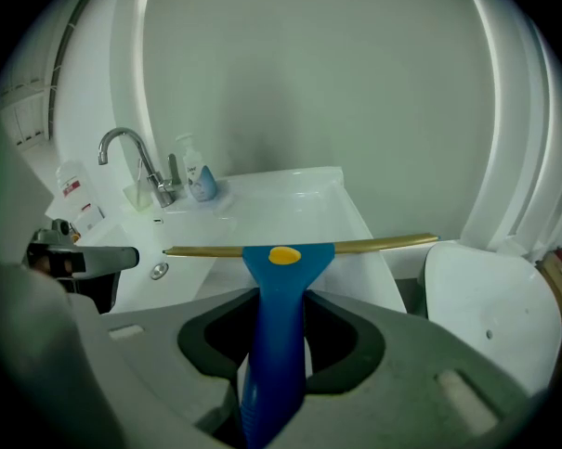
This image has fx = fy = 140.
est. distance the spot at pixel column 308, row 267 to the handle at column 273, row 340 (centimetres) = 5.7
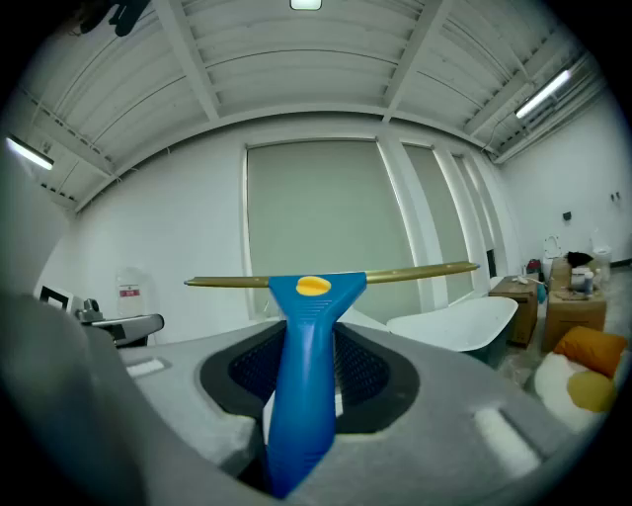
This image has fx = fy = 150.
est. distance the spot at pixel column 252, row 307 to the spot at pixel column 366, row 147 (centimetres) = 201.2
